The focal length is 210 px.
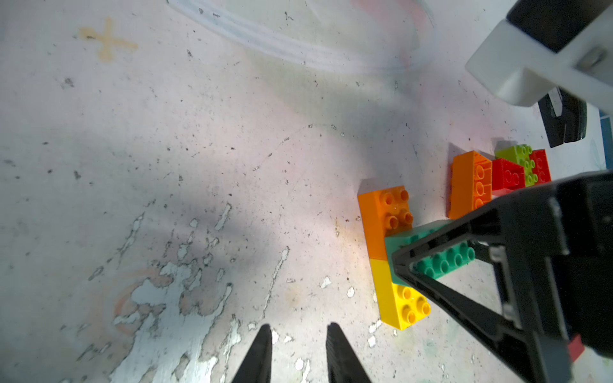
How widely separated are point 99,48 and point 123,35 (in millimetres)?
14

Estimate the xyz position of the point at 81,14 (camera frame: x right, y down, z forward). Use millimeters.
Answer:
(-114, -94, 113)

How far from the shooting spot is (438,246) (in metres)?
0.108

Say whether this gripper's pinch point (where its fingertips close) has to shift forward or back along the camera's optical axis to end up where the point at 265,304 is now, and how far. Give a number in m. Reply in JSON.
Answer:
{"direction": "forward", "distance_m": 0.040}

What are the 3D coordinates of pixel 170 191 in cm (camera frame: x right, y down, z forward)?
(-7.3, -0.7, 12.1)

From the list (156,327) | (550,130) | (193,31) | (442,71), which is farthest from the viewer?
(550,130)

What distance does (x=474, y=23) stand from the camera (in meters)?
0.273

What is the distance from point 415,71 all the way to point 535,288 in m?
0.216

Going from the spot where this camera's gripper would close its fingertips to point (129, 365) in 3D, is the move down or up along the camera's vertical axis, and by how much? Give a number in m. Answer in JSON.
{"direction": "down", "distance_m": 0.024}

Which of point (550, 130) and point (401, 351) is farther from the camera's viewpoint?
point (550, 130)

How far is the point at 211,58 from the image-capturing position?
0.449 feet

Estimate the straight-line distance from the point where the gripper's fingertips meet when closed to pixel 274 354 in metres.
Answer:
0.056

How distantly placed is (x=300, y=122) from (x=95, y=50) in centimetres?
11.9

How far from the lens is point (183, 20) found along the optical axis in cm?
13.2

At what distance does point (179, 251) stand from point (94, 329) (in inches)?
1.88

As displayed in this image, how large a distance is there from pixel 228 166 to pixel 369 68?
0.152 m

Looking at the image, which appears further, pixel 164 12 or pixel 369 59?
pixel 369 59

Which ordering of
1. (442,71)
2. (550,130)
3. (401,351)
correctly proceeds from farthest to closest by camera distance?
(550,130) > (442,71) > (401,351)

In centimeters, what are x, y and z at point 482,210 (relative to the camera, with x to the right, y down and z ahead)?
(7.3, 0.2, 8.5)

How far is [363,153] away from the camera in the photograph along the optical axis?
179 mm

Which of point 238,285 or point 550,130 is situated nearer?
point 238,285

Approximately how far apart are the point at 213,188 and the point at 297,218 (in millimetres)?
57

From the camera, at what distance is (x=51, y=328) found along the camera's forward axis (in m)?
0.096

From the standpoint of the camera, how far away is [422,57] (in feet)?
0.733

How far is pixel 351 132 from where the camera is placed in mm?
176

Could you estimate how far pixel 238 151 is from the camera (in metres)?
0.138

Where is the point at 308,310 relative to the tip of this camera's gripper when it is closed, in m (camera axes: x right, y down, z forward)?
(0.006, 0.017, 0.051)
